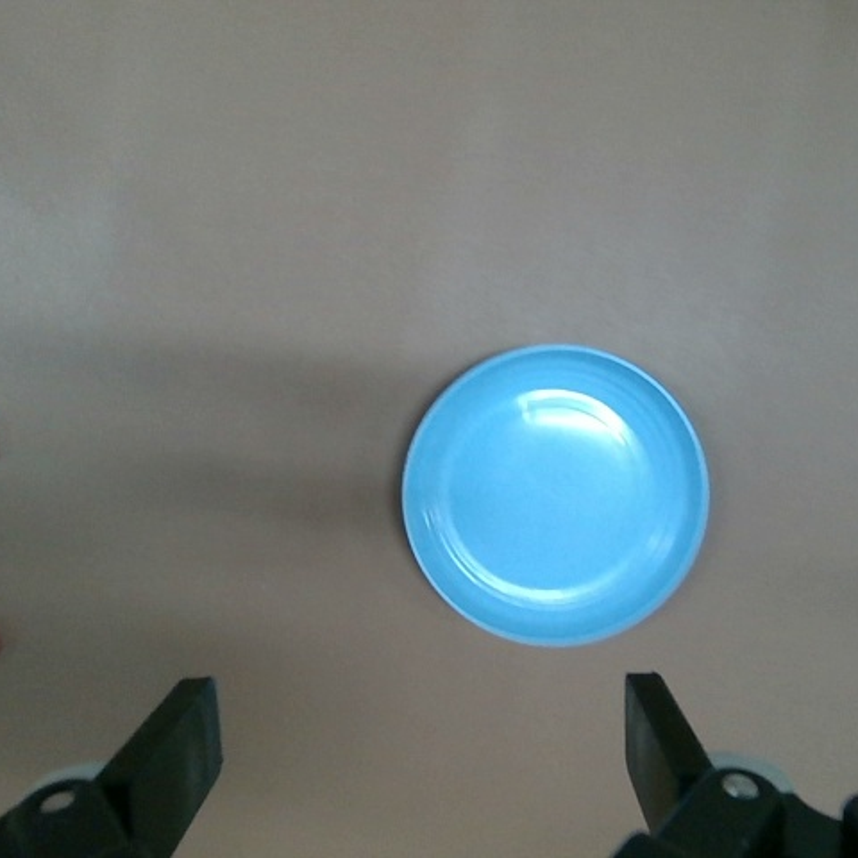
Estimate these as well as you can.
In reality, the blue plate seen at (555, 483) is 19.7cm wide.
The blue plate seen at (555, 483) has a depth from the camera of 46.5cm.
